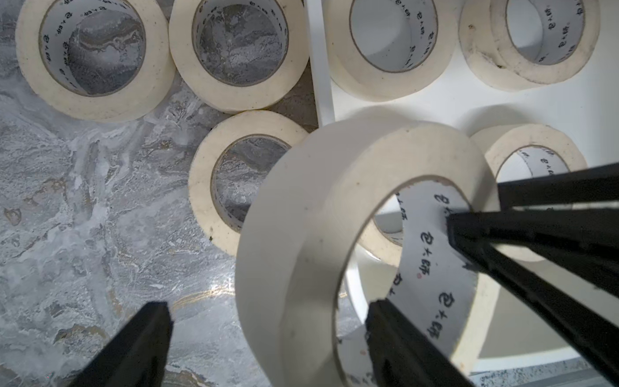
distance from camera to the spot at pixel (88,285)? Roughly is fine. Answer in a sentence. The spot at pixel (88,285) lies at roughly 252 mm from the camera.
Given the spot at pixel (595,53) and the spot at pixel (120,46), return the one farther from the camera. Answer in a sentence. Depth comparison of the spot at pixel (595,53) and the spot at pixel (120,46): the farther is the spot at pixel (595,53).
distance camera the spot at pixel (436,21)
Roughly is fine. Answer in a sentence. The spot at pixel (436,21) is at a depth of 258 mm.
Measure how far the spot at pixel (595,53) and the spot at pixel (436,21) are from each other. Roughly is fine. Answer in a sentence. The distance from the spot at pixel (595,53) to the spot at pixel (436,21) is 200 mm.
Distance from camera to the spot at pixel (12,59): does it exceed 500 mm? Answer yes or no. no
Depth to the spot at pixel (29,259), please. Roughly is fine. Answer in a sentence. The spot at pixel (29,259) sits 238 mm from the camera.
